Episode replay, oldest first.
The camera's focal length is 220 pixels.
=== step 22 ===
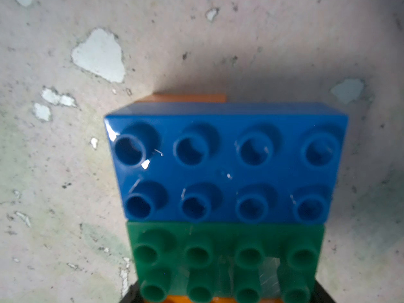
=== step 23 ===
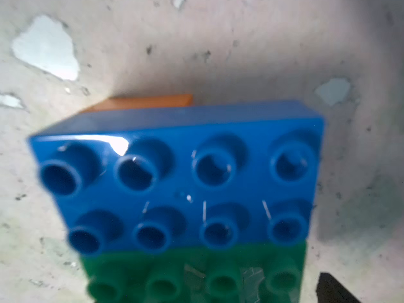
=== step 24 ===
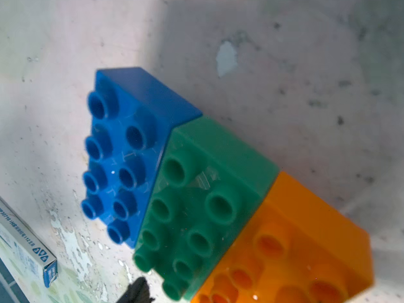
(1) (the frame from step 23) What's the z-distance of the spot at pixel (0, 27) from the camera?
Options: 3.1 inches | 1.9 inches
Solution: 3.1 inches
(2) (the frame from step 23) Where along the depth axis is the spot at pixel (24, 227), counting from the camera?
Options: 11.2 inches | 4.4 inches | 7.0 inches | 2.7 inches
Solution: 4.4 inches
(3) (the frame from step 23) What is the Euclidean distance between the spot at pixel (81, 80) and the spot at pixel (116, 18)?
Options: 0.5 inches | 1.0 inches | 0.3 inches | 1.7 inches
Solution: 1.0 inches
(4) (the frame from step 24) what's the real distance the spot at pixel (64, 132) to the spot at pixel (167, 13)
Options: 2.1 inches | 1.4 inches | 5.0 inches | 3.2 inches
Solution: 5.0 inches
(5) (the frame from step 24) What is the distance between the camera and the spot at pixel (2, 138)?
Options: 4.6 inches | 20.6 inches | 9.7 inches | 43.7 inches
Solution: 9.7 inches
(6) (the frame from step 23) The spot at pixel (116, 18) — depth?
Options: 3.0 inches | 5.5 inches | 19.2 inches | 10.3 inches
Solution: 3.0 inches
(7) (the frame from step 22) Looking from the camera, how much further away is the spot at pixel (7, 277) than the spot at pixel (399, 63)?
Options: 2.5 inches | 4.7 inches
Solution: 2.5 inches
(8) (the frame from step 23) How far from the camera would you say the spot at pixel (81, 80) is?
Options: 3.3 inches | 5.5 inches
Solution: 3.3 inches
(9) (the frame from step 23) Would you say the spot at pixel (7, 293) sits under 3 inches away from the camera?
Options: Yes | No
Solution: No
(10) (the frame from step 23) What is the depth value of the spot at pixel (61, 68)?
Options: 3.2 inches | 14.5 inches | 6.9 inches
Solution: 3.2 inches
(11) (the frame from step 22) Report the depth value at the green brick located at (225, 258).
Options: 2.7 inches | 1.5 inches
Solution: 2.7 inches
